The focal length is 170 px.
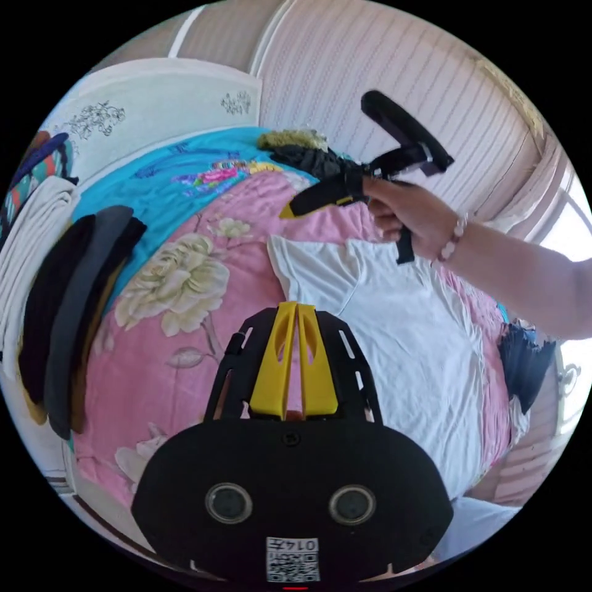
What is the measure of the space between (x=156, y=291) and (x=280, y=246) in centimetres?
22.1

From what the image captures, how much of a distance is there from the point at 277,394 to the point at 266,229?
1.053 feet

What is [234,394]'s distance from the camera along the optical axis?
62mm

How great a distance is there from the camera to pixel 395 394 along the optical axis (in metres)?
0.216

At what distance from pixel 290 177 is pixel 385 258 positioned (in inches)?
15.37

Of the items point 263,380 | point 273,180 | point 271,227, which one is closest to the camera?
point 263,380

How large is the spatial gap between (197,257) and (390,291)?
371 millimetres

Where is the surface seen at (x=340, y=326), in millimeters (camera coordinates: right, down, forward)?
(25, 14, 98)

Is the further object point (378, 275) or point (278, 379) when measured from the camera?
point (378, 275)

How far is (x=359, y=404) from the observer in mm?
60

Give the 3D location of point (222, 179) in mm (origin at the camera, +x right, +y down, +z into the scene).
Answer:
(-231, -373, 423)

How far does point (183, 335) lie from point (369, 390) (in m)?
0.201

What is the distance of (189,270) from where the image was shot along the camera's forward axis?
0.234 metres

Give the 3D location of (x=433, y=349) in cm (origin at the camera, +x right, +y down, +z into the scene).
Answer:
(28.8, 10.3, 29.4)

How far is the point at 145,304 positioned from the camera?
0.183 m

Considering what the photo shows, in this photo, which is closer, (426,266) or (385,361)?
(385,361)

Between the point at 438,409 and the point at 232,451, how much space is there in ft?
1.196

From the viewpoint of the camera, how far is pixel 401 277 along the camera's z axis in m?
0.380

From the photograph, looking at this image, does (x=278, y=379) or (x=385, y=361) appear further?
(x=385, y=361)

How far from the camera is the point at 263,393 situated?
6.4 centimetres

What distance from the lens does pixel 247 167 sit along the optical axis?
0.495 meters

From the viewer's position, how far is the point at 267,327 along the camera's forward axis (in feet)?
0.314

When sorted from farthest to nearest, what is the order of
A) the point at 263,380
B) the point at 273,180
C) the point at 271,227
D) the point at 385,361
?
the point at 273,180, the point at 271,227, the point at 385,361, the point at 263,380
